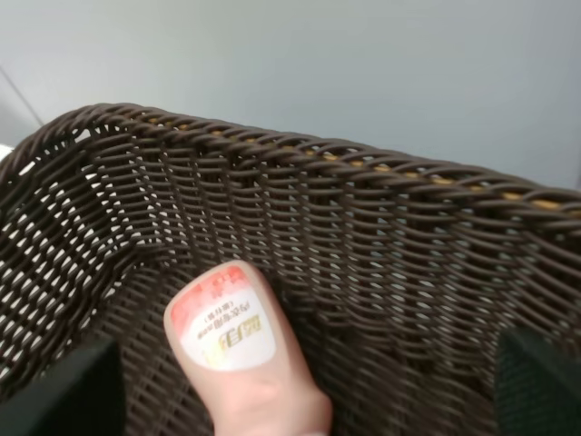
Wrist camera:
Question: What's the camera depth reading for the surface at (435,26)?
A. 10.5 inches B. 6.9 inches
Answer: A

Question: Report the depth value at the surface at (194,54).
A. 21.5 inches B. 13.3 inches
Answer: B

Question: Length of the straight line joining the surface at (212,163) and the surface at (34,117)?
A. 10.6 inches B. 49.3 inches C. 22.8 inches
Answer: A

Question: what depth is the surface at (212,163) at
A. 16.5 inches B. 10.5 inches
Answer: B

